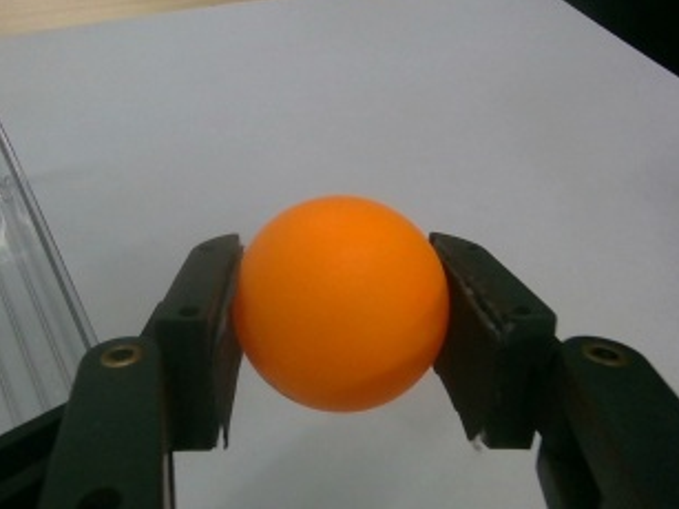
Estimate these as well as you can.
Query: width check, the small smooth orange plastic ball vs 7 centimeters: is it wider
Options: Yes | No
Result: No
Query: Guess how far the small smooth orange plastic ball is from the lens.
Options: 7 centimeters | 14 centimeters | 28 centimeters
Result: 7 centimeters
